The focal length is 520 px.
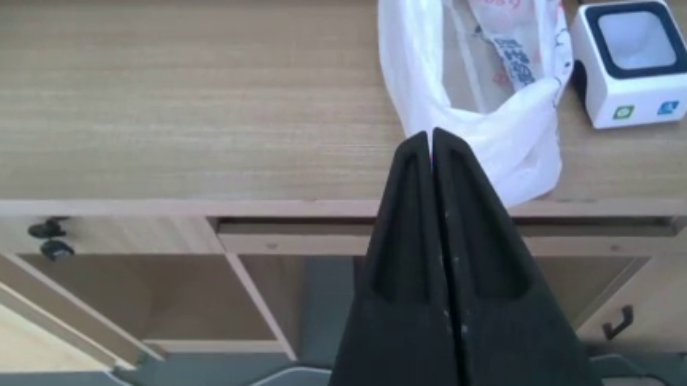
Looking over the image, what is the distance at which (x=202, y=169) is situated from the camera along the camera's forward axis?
1.581ft

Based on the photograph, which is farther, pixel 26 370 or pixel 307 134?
pixel 26 370

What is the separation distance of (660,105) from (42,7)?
67.6 cm

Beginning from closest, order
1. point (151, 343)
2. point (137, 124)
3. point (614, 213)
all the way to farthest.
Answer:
point (614, 213) → point (137, 124) → point (151, 343)

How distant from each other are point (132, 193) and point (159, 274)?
0.641m

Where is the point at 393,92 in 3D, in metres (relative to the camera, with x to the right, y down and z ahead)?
(0.047, -0.094, 0.487)

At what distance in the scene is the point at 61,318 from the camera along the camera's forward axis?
84.2 centimetres

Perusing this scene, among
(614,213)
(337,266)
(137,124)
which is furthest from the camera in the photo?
(337,266)

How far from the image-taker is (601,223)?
53.7 centimetres

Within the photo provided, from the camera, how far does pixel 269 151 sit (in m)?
0.491

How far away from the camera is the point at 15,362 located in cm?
100.6

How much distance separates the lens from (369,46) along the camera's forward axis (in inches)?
22.19

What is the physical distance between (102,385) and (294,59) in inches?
33.50

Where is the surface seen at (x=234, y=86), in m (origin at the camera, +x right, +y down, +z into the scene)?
(-0.111, -0.108, 0.537)

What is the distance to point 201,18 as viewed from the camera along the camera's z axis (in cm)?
59.7

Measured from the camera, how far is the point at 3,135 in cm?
51.8

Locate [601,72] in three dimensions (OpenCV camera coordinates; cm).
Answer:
(23.6, -11.0, 46.0)

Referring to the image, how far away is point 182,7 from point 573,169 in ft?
1.519

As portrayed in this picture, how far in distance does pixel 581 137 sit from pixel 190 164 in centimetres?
36.8

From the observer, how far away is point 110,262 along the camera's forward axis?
885 millimetres

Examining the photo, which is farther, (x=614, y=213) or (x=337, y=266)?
(x=337, y=266)

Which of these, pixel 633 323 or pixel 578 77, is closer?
pixel 578 77

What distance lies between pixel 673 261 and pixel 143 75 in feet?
2.051
